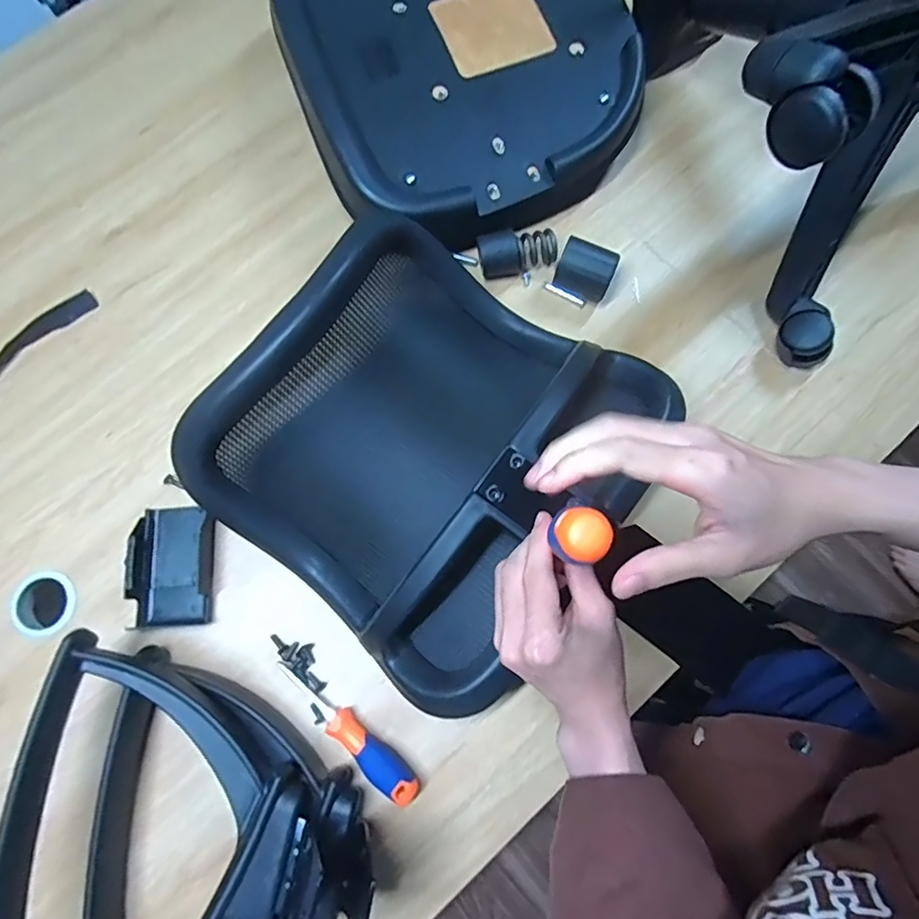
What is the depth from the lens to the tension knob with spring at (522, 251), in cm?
63.9
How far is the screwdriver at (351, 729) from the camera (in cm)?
53.3
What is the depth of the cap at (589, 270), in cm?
63.1
